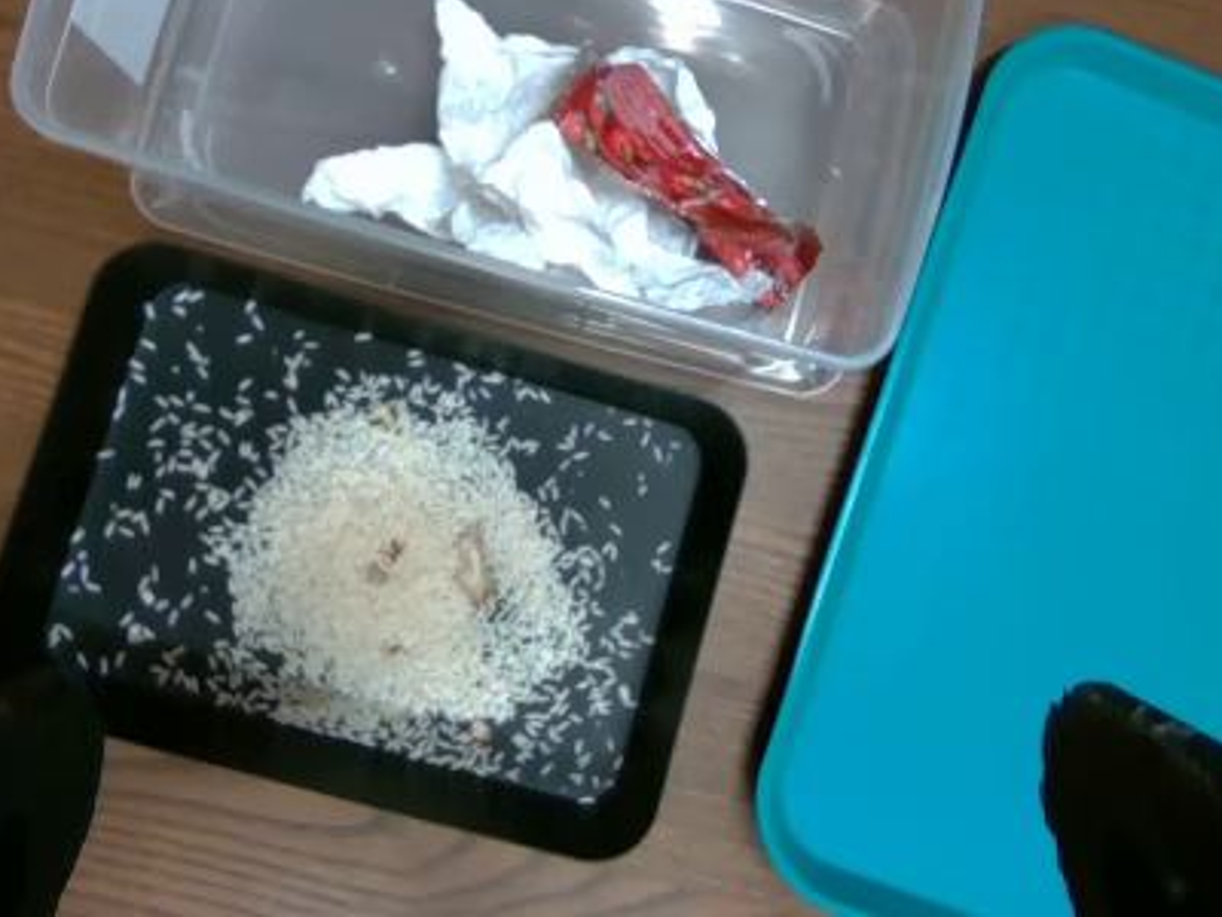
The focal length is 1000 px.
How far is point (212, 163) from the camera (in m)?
0.430
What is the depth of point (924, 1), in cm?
39.6
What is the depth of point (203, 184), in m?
0.370
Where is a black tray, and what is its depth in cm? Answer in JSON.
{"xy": [157, 716], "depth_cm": 40.8}
